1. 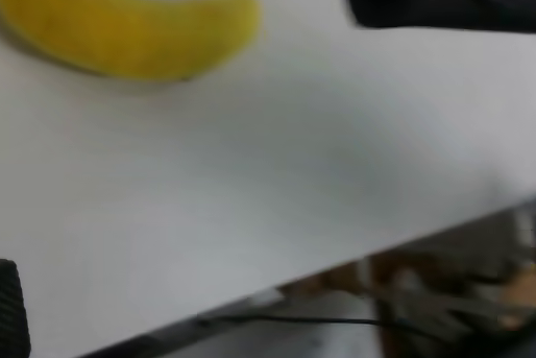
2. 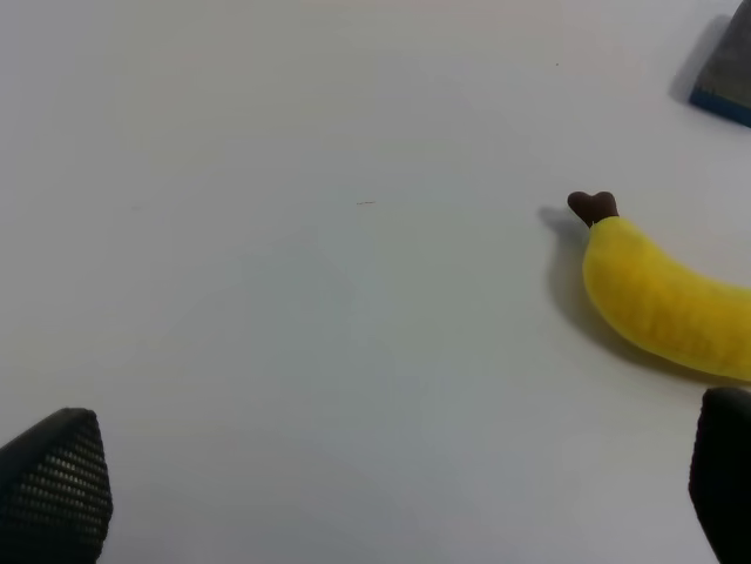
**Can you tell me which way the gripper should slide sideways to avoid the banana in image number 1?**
right

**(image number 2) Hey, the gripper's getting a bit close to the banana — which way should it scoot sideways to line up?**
right

